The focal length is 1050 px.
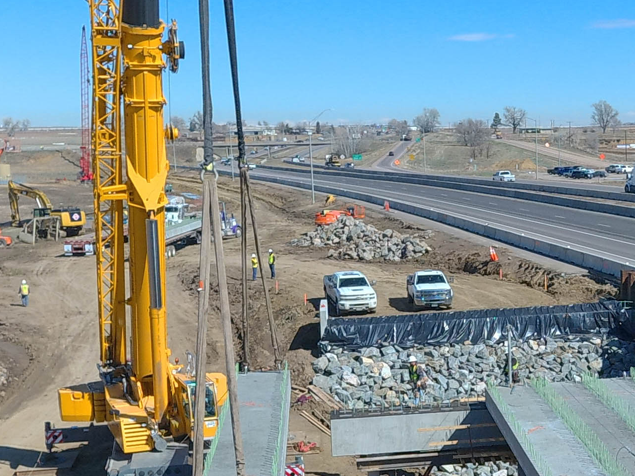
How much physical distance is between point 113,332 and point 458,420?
848 centimetres

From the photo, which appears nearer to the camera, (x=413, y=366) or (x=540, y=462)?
(x=540, y=462)

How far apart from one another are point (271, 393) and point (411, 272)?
24.9 meters

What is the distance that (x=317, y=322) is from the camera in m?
41.9

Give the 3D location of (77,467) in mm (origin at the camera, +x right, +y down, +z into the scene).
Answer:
(-6182, 6087, 28804)

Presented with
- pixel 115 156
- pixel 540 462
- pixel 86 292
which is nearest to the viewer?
pixel 540 462

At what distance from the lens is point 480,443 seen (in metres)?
26.3

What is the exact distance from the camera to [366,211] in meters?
71.3

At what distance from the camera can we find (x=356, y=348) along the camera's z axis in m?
38.3

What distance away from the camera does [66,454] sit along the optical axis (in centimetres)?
3003

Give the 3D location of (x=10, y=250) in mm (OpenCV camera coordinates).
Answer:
(-17822, 972, 67103)

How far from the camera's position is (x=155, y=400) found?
75.7 ft

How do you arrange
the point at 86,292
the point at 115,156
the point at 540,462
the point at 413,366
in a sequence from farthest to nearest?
the point at 86,292 → the point at 413,366 → the point at 115,156 → the point at 540,462

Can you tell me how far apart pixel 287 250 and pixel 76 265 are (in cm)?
1142

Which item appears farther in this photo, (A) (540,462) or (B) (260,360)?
(B) (260,360)

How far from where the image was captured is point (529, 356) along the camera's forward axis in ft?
124

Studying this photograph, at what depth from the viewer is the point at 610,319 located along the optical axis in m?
38.9

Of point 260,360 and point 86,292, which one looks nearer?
point 260,360

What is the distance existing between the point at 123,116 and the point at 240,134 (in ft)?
13.3

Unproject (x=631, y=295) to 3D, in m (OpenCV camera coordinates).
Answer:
(11.94, 2.14, 38.91)

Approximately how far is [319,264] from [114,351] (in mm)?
30056

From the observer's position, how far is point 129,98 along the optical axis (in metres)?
20.6

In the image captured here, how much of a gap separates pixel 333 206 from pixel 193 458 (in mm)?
54913
